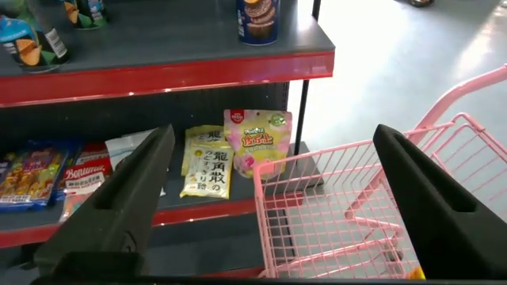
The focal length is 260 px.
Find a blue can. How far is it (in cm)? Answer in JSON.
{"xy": [257, 11], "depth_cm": 37.8}
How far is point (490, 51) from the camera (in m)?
2.087
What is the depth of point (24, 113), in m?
0.768
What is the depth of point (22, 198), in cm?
68.5
